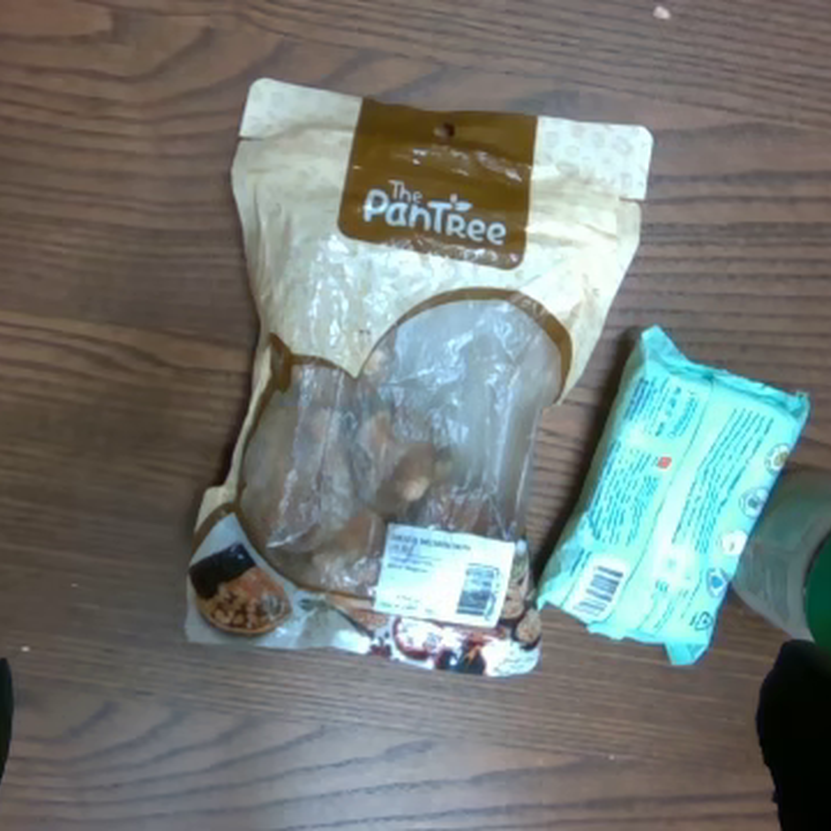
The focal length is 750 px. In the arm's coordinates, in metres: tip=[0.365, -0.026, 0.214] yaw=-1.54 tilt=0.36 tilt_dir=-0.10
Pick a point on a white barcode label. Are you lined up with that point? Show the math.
White barcode label: pixel (446, 569)
Going straight down, the gripper lands at: (333, 455)
Error right in the image ~ 0.043 m
Error up in the image ~ -0.042 m
Image right, in the arm's axes = (cos(yaw), sin(yaw)) = (cos(-1.54), sin(-1.54)) = (0.031, -1.000)
Image up, in the arm's axes = (-sin(yaw), cos(yaw)) = (1.000, 0.031)
Move = error right * image right + error up * image up = 0.043 * (0.031, -1.000) + (-0.042) * (1.000, 0.031) = (-0.041, -0.044) m
Target = tip + move = (0.365, -0.026) + (-0.041, -0.044) = (0.324, -0.070) m
Length of the move = sqrt((-0.041)**2 + (-0.044)**2) = 0.060 m
Lined up (within 0.02 m)? 0.060 >= 0.02, so no
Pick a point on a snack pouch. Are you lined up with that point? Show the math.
Snack pouch: pixel (442, 222)
Going straight down, the gripper lands at: (333, 455)
Error right in the image ~ 0.039 m
Error up in the image ~ 0.087 m
Image right, in the arm's axes = (cos(yaw), sin(yaw)) = (cos(-1.54), sin(-1.54)) = (0.031, -1.000)
Image up, in the arm's axes = (-sin(yaw), cos(yaw)) = (1.000, 0.031)
Move = error right * image right + error up * image up = 0.039 * (0.031, -1.000) + 0.087 * (1.000, 0.031) = (0.088, -0.036) m
Target = tip + move = (0.365, -0.026) + (0.088, -0.036) = (0.453, -0.062) m
Length of the move = sqrt(0.088**2 + (-0.036)**2) = 0.095 m
Lined up (within 0.02 m)? 0.095 >= 0.02, so no
